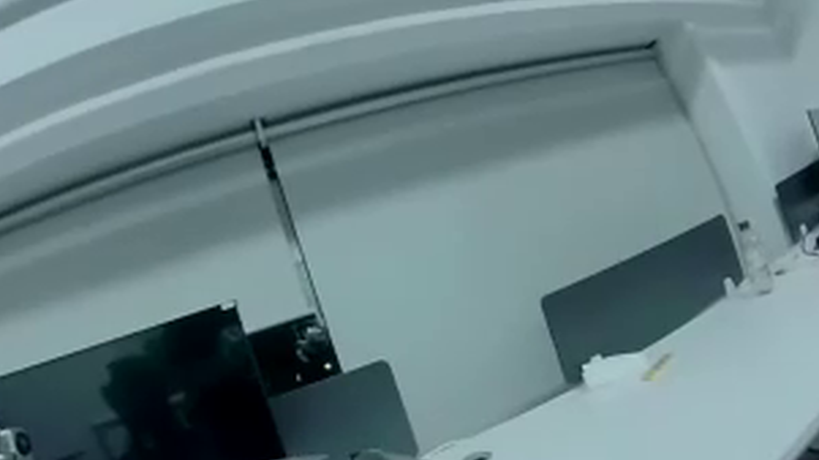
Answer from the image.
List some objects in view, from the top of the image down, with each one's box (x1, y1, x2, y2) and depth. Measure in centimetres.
gray desk divider panel: [541, 215, 743, 384], 99.1 cm
black computer monitor: [250, 316, 340, 397], 116.2 cm
gray desk divider panel: [269, 362, 419, 457], 86.9 cm

